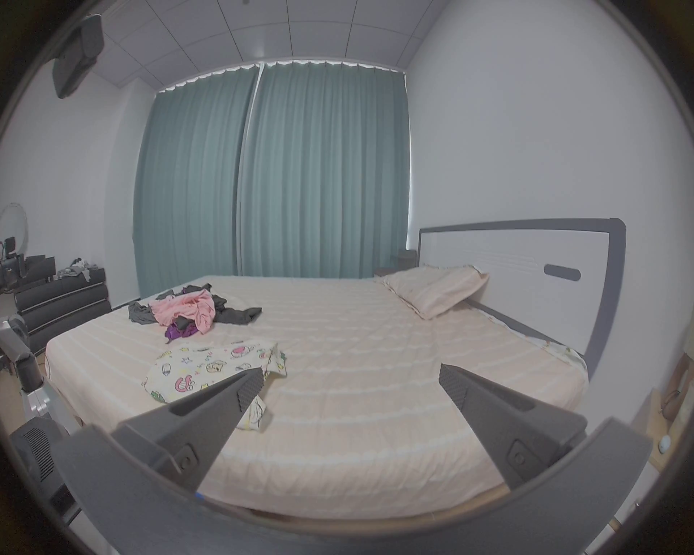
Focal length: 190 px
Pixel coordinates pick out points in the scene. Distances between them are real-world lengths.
I'm wondering how far pixel [440, 345] is from pixel [337, 116]. Tell me briefly. -> Looks like 2.18 meters.
I'm wondering how far pixel [328, 415] is from pixel [279, 210]. Tell me briefly. -> Looks like 1.79 meters.
I'm wondering how far pixel [235, 437] is from pixel [388, 247]. Tell me briefly. -> Looks like 1.95 meters.
By what amount is pixel [337, 116] deeper than pixel [440, 237]? Tell me briefly. -> It's 0.28 meters deeper.
